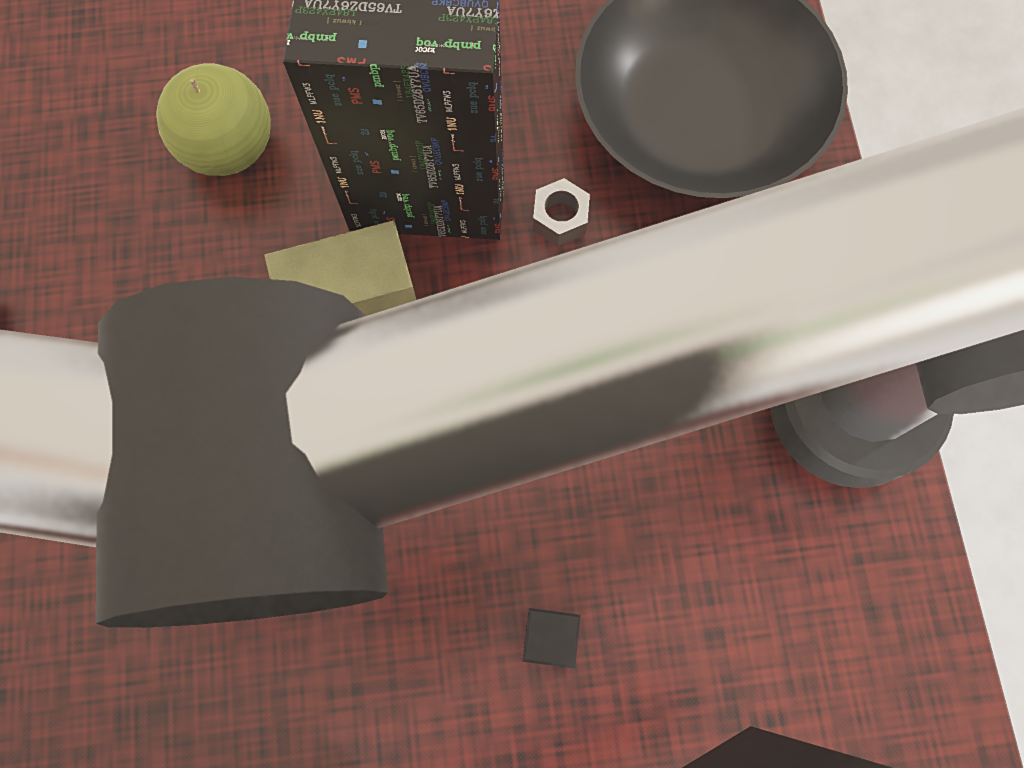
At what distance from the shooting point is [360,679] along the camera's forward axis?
1.593 feet

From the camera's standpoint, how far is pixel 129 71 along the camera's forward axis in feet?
1.95

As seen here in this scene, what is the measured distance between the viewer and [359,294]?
19.46 inches

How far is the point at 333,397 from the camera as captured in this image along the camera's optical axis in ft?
0.71

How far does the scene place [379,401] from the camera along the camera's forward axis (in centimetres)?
21.4

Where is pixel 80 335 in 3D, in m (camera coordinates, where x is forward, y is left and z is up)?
(0.542, 0.255, 0.029)

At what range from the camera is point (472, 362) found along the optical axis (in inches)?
8.42

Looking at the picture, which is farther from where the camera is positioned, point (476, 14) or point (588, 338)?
point (476, 14)

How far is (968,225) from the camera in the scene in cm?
20.9

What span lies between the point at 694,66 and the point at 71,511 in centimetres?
48.8

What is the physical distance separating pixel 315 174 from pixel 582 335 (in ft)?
1.32

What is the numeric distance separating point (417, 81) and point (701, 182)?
0.21m

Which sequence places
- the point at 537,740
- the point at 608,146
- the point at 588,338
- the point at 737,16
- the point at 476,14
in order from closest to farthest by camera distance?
the point at 588,338, the point at 476,14, the point at 537,740, the point at 608,146, the point at 737,16

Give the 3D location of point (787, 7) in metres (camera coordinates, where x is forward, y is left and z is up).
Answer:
(0.569, -0.171, 0.233)

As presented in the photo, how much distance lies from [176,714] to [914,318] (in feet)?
1.39

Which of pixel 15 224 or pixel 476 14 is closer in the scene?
pixel 476 14

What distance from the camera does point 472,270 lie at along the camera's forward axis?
0.55 m
